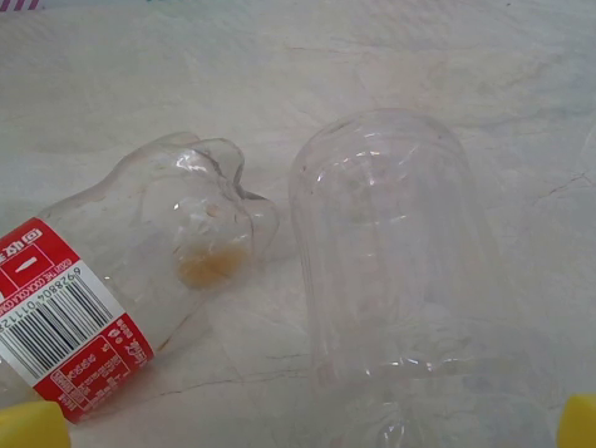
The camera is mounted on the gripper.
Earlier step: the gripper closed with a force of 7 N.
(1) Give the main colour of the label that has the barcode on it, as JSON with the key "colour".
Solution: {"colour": "red"}
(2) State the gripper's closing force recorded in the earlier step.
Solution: The gripper closed with a force of 7 N.
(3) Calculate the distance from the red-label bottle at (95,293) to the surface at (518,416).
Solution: About 0.141 meters.
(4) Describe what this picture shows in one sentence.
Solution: A clear plastic bottle with a red label and a little brown liquid inside lies next to a clear, round-ended plastic container on a pale, wrinkled surface, with yellow gripper tips at the bottom corners.
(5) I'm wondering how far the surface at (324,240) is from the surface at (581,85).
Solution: About 0.190 meters.
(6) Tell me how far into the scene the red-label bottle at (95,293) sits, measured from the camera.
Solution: About 0.140 meters.
